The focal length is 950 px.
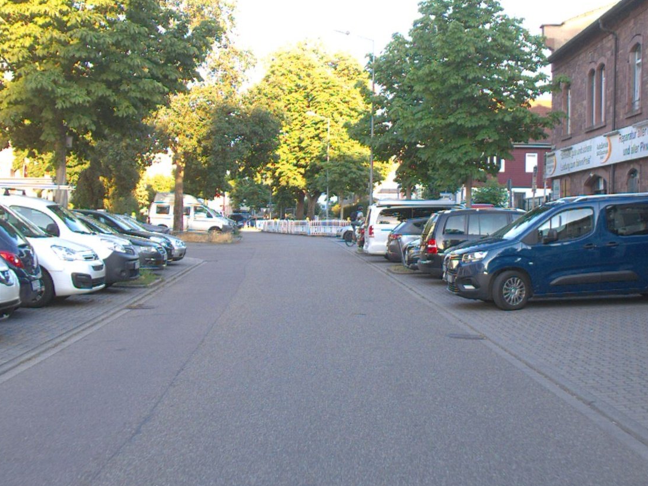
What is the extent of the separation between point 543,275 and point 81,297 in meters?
7.66

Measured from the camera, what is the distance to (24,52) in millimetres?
21300

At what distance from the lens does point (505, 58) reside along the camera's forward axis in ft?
84.3

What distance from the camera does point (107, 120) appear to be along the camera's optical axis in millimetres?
22243

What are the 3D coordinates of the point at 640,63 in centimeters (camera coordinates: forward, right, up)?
(2969, 1004, 543)

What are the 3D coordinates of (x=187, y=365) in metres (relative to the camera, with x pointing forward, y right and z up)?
(10.09, -1.44, -1.23)

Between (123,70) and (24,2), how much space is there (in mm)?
2340

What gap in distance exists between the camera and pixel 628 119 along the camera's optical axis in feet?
98.5

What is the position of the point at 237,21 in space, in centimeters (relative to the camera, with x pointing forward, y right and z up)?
(5061, -462, 1128)

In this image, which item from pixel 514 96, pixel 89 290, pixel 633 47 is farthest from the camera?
pixel 633 47

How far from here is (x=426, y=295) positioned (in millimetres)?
19467

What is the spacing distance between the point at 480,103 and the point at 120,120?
31.4 feet

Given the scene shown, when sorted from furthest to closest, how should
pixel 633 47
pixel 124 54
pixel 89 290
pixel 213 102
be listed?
pixel 213 102 → pixel 633 47 → pixel 124 54 → pixel 89 290

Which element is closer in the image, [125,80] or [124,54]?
[125,80]

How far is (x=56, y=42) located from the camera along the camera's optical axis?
19158mm

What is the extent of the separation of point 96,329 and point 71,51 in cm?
975

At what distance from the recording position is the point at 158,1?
20838 mm

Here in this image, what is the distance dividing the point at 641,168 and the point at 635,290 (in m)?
14.0

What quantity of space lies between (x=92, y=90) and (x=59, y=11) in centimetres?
165

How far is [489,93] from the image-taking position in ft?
82.5

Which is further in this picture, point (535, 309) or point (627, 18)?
point (627, 18)

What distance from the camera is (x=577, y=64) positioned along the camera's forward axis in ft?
120
